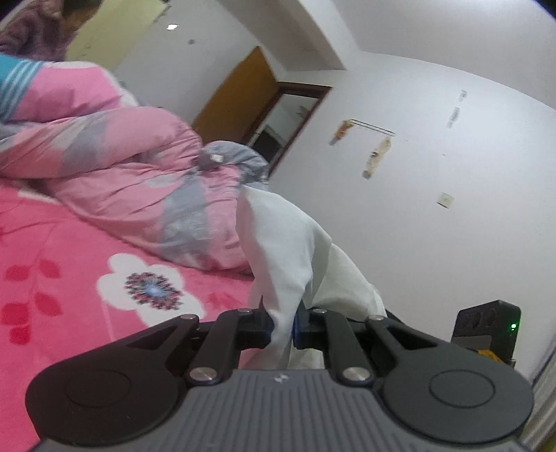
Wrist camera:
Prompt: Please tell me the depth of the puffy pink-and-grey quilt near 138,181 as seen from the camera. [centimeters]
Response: Around 64.0 centimeters.

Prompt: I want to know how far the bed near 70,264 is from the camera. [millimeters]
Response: Around 351 millimeters.

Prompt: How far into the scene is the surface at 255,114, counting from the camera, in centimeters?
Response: Around 274.6 centimeters.

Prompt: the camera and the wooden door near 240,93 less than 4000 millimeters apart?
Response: Yes.

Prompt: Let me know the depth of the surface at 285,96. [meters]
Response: Around 2.882 meters.

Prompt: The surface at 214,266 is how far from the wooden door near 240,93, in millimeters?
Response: Around 2230 millimeters.

